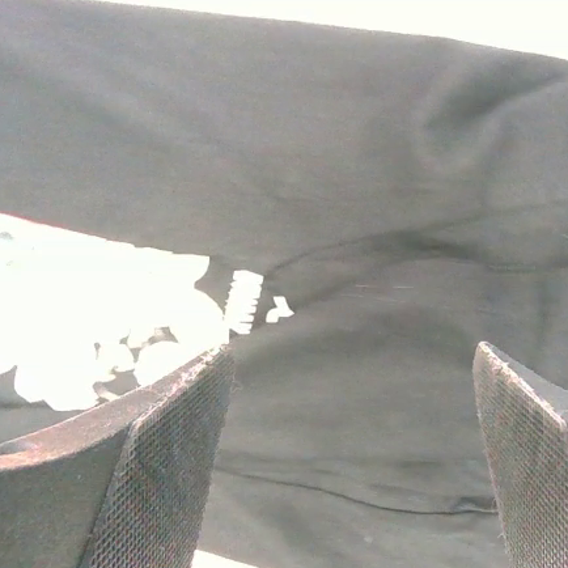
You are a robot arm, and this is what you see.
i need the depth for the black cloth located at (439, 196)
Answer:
0.250 metres.
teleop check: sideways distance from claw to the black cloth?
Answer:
0.041 metres to the right.
